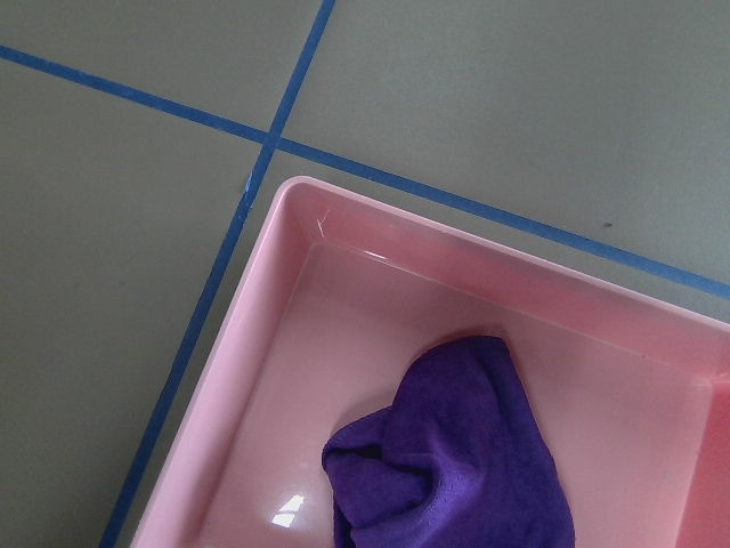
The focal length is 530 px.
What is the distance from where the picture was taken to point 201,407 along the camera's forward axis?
283 mm

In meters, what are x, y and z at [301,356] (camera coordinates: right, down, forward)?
(-0.046, 0.060, 0.377)

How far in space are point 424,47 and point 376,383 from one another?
265 millimetres

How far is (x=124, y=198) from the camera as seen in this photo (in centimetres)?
39.9

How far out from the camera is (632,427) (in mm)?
366

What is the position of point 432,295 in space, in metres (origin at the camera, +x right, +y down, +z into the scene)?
(0.048, 0.017, 0.384)

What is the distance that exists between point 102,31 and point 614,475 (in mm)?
511

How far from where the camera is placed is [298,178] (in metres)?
0.29

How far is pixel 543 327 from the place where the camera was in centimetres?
37.9

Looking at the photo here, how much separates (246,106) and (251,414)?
0.23 meters

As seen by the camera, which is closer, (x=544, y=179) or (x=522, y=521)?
(x=522, y=521)

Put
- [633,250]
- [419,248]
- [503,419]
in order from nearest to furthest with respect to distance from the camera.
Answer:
[419,248] < [503,419] < [633,250]

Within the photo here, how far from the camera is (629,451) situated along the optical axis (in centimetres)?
36.3

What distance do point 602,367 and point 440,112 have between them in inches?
8.81

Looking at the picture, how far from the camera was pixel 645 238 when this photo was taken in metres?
0.39

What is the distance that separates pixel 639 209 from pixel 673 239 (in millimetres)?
33

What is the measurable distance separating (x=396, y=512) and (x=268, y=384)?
0.415 feet

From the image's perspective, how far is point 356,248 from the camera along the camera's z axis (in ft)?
1.26

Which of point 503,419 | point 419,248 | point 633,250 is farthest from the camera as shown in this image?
point 633,250

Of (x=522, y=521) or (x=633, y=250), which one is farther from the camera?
(x=633, y=250)

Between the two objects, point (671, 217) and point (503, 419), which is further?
point (671, 217)

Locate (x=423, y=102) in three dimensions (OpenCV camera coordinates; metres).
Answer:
(0.045, -0.133, 0.412)

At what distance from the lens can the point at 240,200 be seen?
0.40 metres
